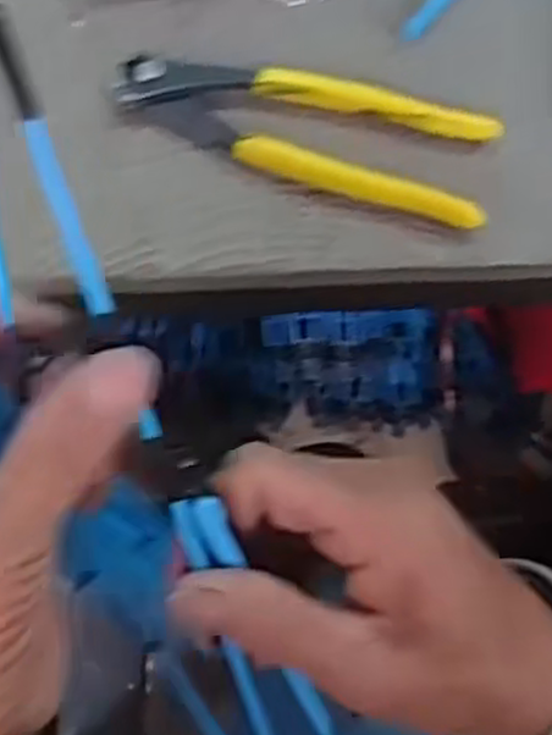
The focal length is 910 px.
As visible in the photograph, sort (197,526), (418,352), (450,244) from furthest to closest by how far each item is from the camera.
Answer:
(418,352) → (450,244) → (197,526)

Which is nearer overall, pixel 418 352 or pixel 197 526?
pixel 197 526

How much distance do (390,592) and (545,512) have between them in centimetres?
81.6

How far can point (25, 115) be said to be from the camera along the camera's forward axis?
187 millimetres

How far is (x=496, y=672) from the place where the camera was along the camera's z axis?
24.9 centimetres

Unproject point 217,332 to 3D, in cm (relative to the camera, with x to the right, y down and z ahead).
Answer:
(-5.4, -3.2, 82.2)

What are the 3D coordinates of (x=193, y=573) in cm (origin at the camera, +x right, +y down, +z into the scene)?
(-2.3, 5.6, 24.7)

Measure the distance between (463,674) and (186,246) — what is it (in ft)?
0.684

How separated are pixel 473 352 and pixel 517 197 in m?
0.521

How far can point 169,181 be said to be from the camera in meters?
0.388

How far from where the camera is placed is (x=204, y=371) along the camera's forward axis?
31.57 inches

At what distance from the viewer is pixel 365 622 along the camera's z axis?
0.242 meters

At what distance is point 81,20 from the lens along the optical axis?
412mm

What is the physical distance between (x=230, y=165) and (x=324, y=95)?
52 millimetres

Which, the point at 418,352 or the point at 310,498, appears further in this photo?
the point at 418,352

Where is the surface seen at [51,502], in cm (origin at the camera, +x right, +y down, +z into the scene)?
(-5.2, 3.1, 20.5)

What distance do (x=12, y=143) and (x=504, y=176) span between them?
269 mm

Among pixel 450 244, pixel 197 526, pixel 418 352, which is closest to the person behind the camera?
pixel 197 526

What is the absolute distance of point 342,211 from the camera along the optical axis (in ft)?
1.286

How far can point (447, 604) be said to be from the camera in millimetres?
244

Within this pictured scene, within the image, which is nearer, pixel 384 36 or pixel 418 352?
pixel 384 36

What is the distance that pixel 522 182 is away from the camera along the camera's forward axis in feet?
1.340

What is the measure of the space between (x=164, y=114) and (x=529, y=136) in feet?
0.529
